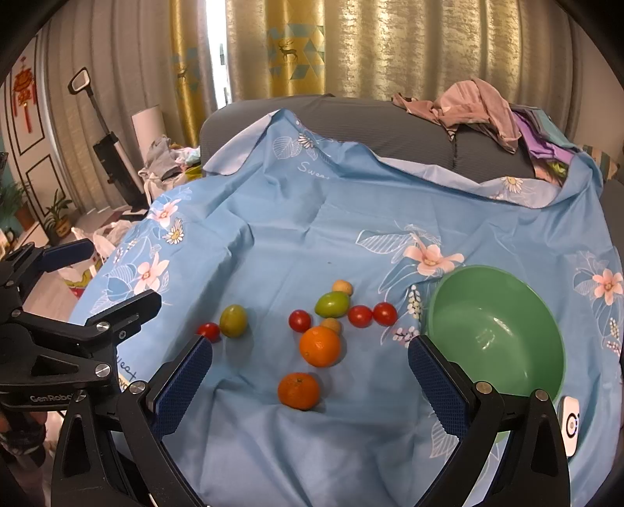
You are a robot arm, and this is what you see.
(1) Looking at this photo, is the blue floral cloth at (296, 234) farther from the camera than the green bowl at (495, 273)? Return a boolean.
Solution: True
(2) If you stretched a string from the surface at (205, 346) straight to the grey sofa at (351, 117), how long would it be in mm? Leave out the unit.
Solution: 638
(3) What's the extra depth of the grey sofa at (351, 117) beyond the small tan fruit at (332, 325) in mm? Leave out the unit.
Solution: 265
